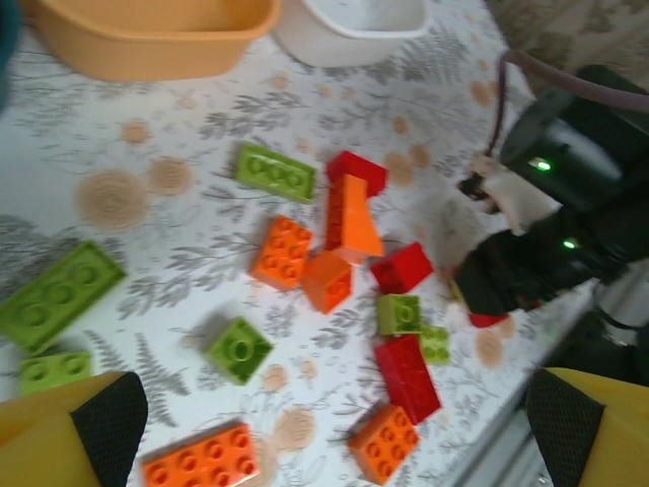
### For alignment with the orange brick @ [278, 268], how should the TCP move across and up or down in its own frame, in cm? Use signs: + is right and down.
-3.8, 6.7

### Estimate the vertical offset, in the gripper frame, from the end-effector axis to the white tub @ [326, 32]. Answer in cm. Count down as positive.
-8.7

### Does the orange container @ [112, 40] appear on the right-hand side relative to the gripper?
nope

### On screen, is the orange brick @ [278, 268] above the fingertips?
yep

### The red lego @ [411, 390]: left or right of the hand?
right

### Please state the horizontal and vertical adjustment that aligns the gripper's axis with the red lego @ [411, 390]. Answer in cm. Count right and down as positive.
6.3, 16.6

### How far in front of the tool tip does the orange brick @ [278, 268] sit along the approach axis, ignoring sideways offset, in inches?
7.0

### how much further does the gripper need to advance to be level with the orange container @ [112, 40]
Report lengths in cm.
18.6

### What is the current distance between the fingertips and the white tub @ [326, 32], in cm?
30.7

